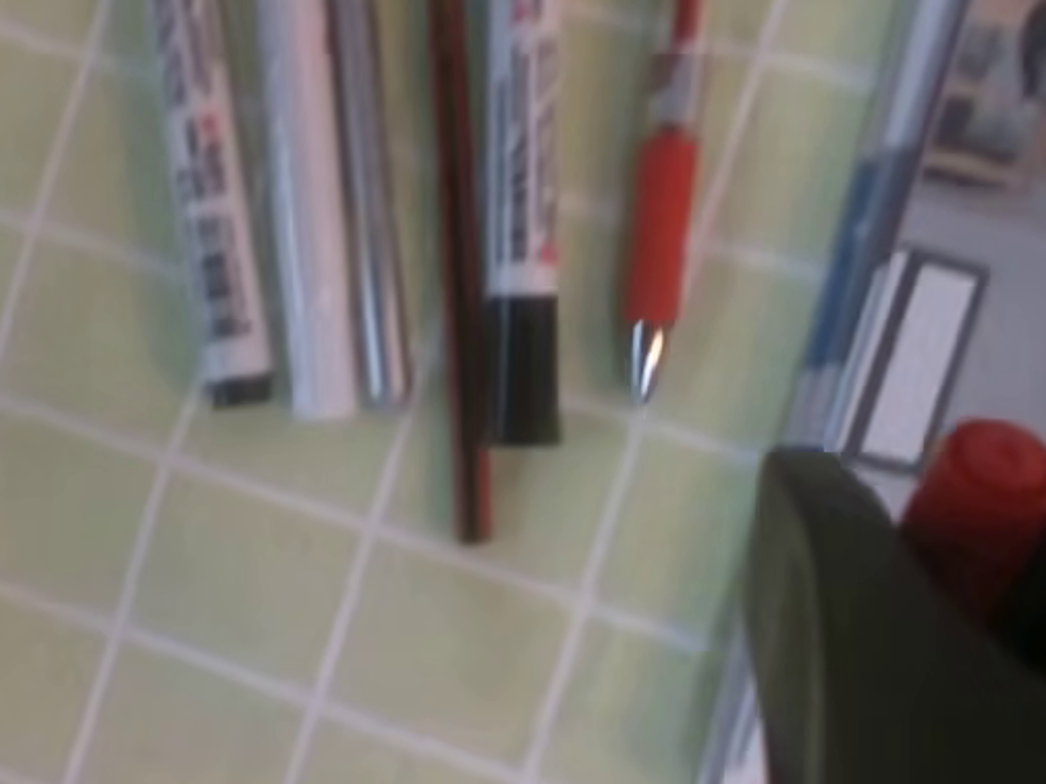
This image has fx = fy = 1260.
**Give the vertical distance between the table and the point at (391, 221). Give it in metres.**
approximately 0.000 meters

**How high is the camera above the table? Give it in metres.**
approximately 0.268 meters

